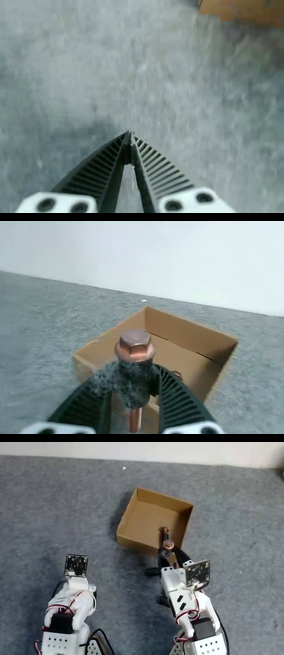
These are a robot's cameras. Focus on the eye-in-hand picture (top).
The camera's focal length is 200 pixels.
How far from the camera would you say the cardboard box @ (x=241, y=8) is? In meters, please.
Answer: Roughly 0.158 m.
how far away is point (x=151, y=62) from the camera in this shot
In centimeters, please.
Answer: Approximately 16.3 cm.
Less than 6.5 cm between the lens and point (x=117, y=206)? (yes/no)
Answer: no
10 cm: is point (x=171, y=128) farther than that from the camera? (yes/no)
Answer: yes
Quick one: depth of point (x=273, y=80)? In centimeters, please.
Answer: Maybe 15.6 cm.
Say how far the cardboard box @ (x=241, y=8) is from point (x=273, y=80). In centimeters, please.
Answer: Estimated: 6.1 cm.
